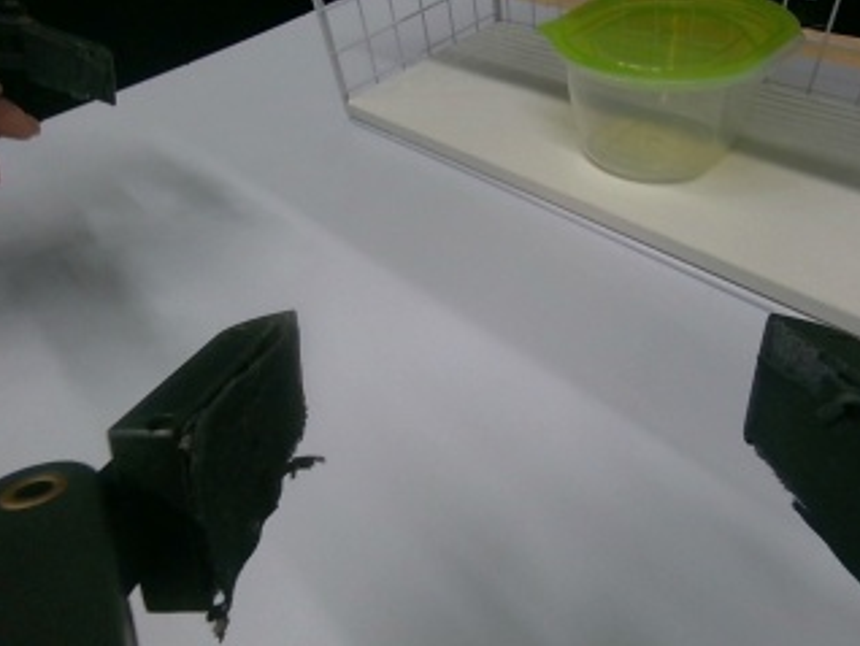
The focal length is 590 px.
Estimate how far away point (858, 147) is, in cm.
29.0
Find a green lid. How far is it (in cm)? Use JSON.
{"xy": [645, 39], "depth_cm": 27.0}
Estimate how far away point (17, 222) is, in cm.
36.2
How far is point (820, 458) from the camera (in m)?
0.075
